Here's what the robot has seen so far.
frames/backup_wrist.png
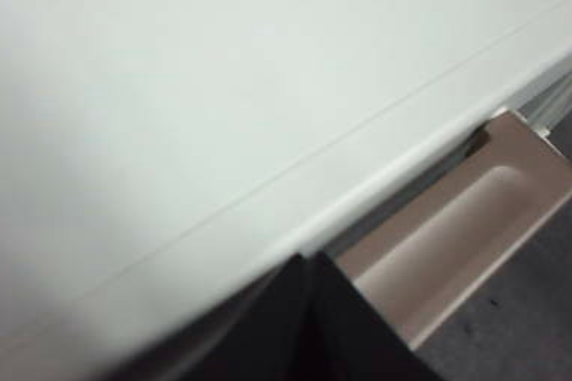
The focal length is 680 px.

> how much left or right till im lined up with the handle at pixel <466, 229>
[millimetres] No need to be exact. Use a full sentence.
Seen from the wrist camera, the handle at pixel <466, 229> is offset from the fingertips by 33 mm right.
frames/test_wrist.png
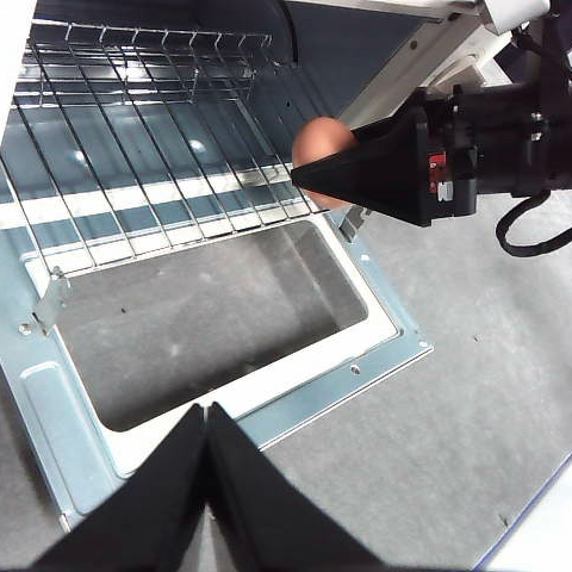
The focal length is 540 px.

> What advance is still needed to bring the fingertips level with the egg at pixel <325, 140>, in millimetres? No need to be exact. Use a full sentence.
Along where the gripper points, the separation between its tips and the egg at pixel <325, 140> is 239 mm.
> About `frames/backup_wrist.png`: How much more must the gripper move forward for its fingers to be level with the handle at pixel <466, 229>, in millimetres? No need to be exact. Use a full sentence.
The axial distance from the jaws to the handle at pixel <466, 229> is 23 mm.
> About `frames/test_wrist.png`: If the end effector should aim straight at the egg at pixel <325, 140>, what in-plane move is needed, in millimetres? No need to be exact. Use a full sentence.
The lateral and vertical move bringing the gripper in line with the egg at pixel <325, 140> is 72 mm right and 39 mm up.
